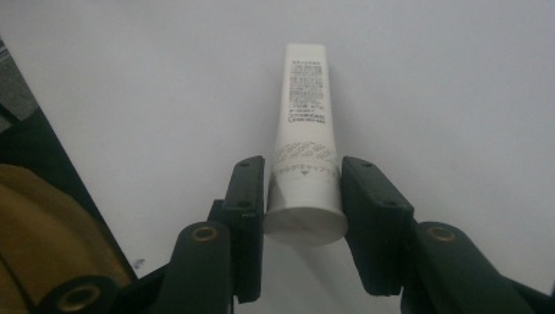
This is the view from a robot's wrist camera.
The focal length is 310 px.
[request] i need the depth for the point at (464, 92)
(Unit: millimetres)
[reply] 158
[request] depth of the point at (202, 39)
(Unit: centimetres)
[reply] 17.0
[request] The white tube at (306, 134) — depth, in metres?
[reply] 0.098
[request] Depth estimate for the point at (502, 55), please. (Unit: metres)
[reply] 0.163
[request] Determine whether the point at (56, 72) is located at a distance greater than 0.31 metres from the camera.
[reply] no
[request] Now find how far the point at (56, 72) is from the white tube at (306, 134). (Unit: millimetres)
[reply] 149
